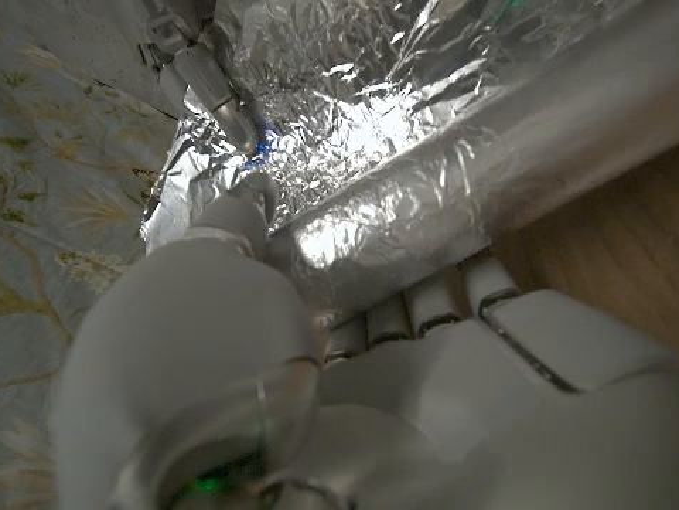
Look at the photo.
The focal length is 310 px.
> How much extra depth does the surface at (178, 36) have over the surface at (572, 223)? No need to be exact.
~3cm.
> Tell me the distance from the viewpoint to the surface at (132, 191). No need to be exact.
~63cm.
> Say which is nearer to the lens: the surface at (137, 114) or the surface at (50, 370).
The surface at (50, 370).
> What's the distance from my viewpoint to the surface at (552, 224)? No need to be exact.
~16cm.
> What's the distance to the surface at (74, 238) from the camera position? No need to be exact.
~51cm.
> how far is the surface at (50, 370) from the surface at (572, 223) in real life
No need to be exact.
~55cm.
> How distant is the surface at (132, 191) from the surface at (74, 238)? No need to be exact.
~15cm.
